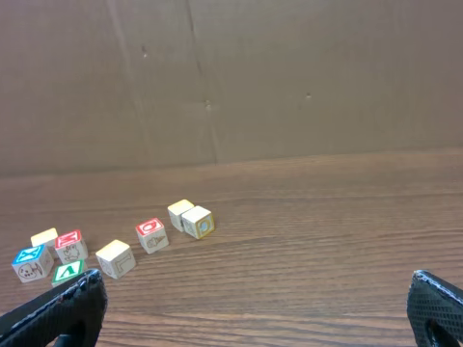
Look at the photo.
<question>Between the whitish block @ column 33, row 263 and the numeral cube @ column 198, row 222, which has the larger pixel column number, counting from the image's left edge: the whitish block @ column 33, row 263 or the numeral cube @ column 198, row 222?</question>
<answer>the numeral cube</answer>
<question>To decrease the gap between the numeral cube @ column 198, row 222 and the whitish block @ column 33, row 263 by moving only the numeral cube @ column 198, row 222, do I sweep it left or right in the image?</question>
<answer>left</answer>
